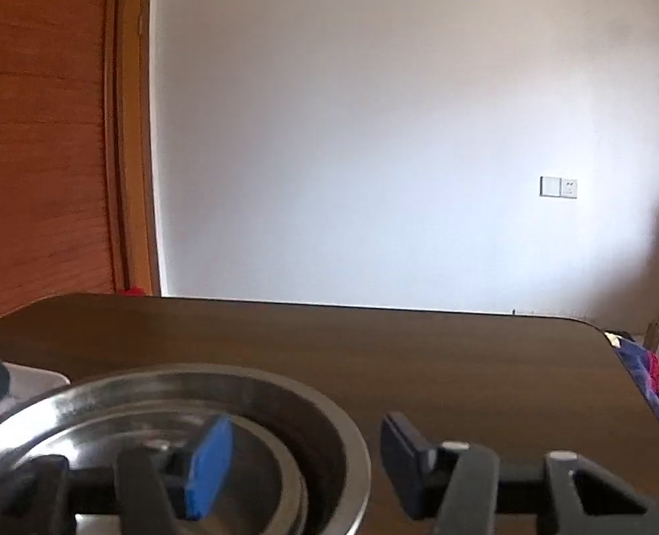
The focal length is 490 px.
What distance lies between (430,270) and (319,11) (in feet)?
4.066

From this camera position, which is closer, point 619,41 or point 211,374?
point 211,374

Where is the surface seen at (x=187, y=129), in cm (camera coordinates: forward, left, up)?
(226.5, 67.6, 67.6)

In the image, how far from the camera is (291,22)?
203.2 centimetres

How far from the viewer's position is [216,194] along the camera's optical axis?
7.517 feet

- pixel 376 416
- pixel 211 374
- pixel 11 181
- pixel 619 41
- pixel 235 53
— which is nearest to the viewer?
pixel 211 374

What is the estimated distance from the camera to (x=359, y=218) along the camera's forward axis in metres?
2.123

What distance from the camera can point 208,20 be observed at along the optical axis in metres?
2.130

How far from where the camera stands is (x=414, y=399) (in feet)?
1.019

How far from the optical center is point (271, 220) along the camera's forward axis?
2237 mm

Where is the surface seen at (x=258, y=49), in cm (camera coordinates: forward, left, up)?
(209.5, 31.5, 100.3)

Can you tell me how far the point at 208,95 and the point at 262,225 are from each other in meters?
0.682

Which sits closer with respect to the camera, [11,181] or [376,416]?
[376,416]

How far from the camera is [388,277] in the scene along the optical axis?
7.002ft

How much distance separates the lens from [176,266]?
2427mm

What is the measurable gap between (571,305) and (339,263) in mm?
1034

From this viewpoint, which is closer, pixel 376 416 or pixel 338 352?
pixel 376 416

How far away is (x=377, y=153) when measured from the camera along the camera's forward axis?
6.711 ft

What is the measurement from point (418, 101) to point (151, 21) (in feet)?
4.622

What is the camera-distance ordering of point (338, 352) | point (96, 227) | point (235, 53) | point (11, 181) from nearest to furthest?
point (338, 352) → point (11, 181) → point (96, 227) → point (235, 53)

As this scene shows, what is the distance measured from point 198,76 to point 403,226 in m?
1.200

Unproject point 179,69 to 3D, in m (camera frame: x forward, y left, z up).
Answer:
(2.219, 0.723, 0.987)

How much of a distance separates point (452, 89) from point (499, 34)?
0.325 meters
